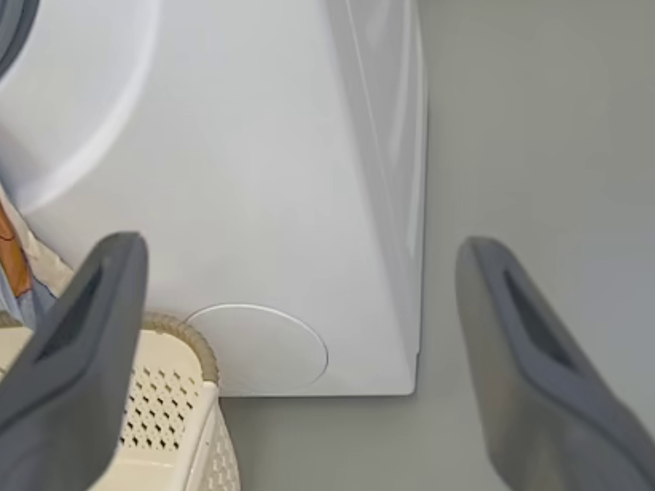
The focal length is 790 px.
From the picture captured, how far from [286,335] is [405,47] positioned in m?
0.262

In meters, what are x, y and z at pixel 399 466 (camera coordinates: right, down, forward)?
(0.047, 0.147, 0.554)

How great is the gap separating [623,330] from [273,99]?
33.4 centimetres

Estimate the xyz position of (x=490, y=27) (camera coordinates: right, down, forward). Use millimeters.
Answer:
(187, -249, 882)

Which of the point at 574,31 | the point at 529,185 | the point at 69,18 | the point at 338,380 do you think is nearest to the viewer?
the point at 69,18

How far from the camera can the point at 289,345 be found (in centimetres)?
54.3

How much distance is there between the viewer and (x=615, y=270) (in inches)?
24.51

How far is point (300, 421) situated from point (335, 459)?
0.138 feet

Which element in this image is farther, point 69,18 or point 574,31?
point 574,31

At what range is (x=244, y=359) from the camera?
563 millimetres

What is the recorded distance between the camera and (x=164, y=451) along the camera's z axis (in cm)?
58.5

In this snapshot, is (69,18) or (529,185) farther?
(529,185)

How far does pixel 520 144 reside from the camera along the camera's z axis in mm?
741

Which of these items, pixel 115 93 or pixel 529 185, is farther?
pixel 529 185

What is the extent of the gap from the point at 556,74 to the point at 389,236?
0.415 meters

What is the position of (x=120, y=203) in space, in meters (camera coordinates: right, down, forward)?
(-0.124, -0.025, 0.463)

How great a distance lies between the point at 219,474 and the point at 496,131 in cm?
44.3

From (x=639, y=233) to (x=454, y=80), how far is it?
0.278m

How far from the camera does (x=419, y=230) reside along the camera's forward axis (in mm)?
638

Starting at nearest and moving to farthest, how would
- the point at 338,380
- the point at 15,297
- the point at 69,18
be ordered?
the point at 69,18
the point at 15,297
the point at 338,380

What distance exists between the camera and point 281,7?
359 millimetres

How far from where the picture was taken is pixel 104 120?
0.431m

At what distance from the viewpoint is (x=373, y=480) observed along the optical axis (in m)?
0.552
